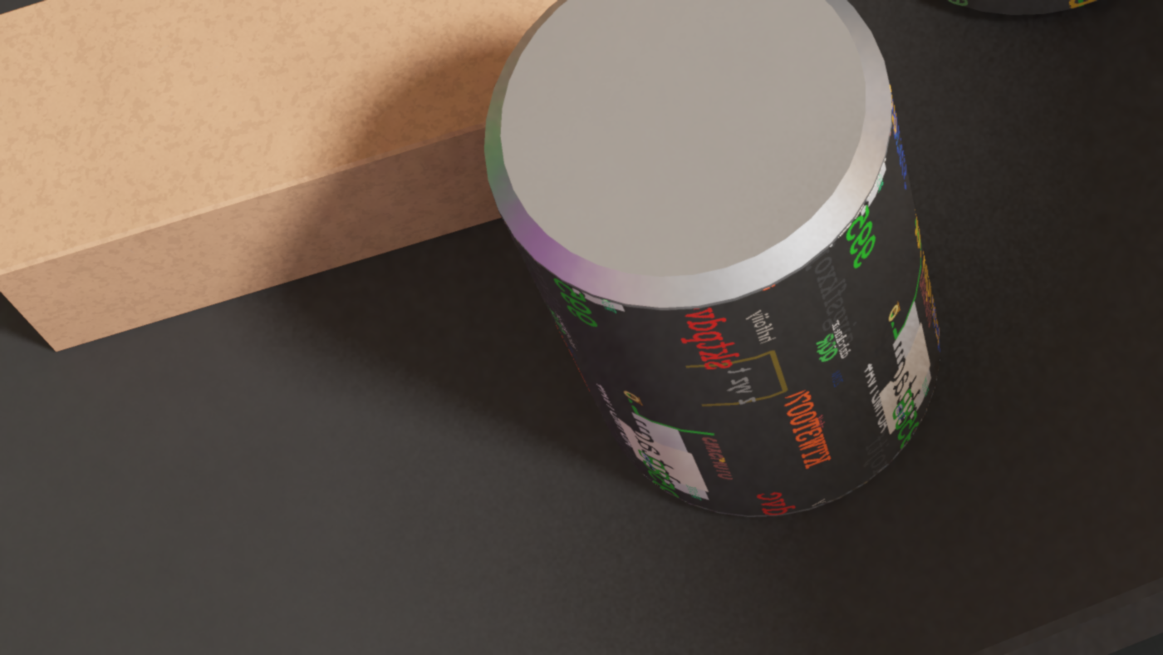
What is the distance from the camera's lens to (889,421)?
53.1 cm

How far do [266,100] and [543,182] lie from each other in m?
0.124

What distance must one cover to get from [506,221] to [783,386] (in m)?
0.063

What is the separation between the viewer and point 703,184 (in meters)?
0.462

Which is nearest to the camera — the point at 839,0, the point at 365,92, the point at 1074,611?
the point at 839,0

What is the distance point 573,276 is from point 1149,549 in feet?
0.476

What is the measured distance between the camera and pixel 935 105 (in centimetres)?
58.4

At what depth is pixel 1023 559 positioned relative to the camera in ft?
1.759

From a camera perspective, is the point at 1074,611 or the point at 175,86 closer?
the point at 1074,611

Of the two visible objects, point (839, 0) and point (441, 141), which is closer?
point (839, 0)

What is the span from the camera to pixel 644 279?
457 millimetres

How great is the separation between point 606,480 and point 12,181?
146 mm

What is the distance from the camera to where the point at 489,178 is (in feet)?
1.560

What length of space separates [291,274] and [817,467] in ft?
0.452

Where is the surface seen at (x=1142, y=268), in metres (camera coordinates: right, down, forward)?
(0.119, -0.012, 0.558)

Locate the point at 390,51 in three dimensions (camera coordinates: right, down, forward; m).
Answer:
(-0.042, -0.060, 0.572)

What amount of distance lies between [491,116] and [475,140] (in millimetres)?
84

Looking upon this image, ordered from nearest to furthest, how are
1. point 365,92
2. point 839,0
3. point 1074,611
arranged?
point 839,0 < point 1074,611 < point 365,92

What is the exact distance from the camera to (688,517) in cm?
55.5

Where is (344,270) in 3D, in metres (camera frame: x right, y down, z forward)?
(-0.054, -0.013, 0.598)

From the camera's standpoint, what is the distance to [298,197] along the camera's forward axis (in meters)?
0.568

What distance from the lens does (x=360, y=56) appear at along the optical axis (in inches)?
22.56
